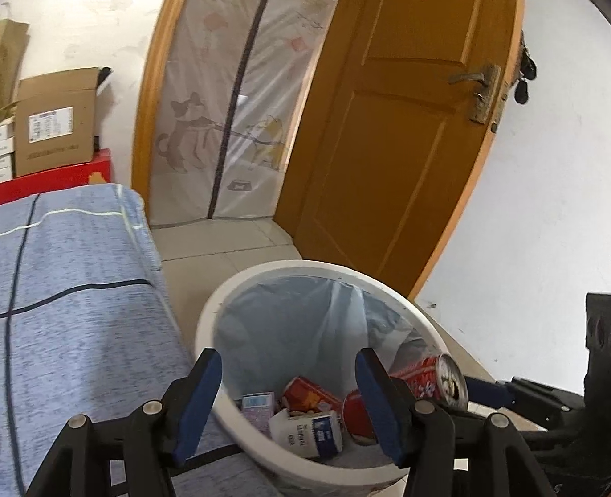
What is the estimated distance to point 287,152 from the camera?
1.45 meters

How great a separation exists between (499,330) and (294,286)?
977 mm

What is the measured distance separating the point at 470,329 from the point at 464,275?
0.22 meters

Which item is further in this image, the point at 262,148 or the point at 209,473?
the point at 262,148

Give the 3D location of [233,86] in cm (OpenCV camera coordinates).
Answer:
(-31.2, -75.0, 106.6)

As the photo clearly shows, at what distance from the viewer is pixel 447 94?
589 millimetres

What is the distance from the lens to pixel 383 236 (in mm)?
839

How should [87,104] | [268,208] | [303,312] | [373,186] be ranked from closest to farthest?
1. [303,312]
2. [87,104]
3. [373,186]
4. [268,208]

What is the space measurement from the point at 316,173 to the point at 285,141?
0.31 meters

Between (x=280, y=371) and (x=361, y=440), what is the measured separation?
0.15 metres

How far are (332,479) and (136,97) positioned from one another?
0.98m

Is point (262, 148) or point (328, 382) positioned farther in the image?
point (262, 148)

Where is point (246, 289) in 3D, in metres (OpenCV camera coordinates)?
(-0.058, 0.040, 0.259)

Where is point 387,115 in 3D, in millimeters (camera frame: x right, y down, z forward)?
(278, -457, 826)

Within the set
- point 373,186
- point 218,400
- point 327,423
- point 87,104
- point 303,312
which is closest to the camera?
point 218,400

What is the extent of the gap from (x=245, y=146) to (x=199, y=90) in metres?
0.38

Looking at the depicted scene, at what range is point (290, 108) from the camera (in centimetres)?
130.3

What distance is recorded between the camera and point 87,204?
29.0cm

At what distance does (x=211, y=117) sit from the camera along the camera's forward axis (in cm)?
109.4

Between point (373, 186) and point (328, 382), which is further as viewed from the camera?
point (373, 186)

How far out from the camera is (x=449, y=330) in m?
1.02

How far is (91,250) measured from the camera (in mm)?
219

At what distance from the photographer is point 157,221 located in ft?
4.00
